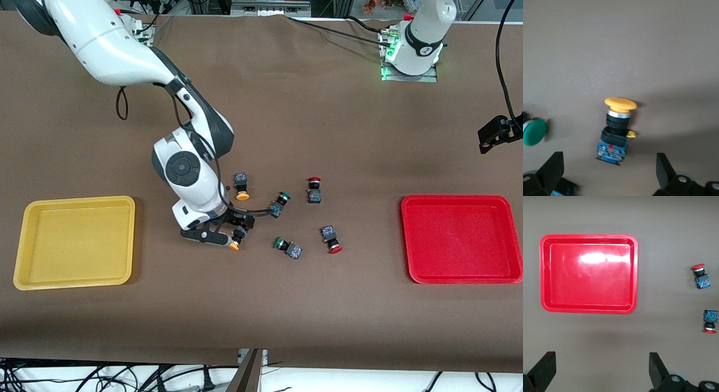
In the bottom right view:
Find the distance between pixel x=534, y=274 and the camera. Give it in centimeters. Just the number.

55.5

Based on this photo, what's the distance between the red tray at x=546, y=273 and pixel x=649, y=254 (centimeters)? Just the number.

36.2

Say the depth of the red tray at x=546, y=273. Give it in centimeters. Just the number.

53.8

